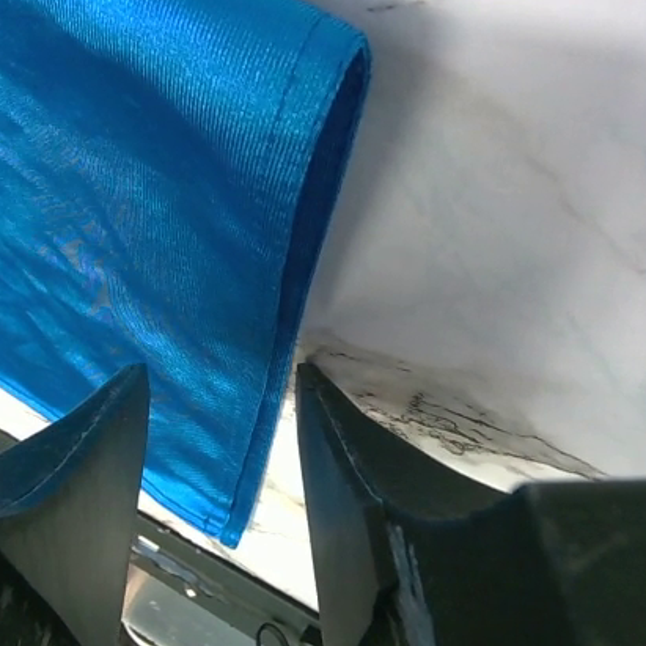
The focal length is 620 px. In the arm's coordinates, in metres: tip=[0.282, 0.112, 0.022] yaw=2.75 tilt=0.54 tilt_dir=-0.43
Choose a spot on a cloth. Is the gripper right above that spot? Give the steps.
Cloth: pixel (55, 137)
Where the gripper would land: (229, 366)
Offset right in the picture ≈ -0.040 m
Offset up in the picture ≈ 0.052 m
Picture right, in the arm's axes = (cos(yaw), sin(yaw)) = (cos(2.75), sin(2.75)) = (-0.924, 0.382)
Picture up, in the arm's axes = (-sin(yaw), cos(yaw)) = (-0.382, -0.924)
Move = offset right × picture right + offset up × picture up = -0.040 × (-0.924, 0.382) + 0.052 × (-0.382, -0.924) = (0.017, -0.063) m
Goal = tip + move = (0.282, 0.112) + (0.017, -0.063) = (0.299, 0.049) m
Length of the move = √(0.017² + (-0.063)²) = 0.065 m
Lined up (within 0.02 m)? 0.065 ≥ 0.02, so no
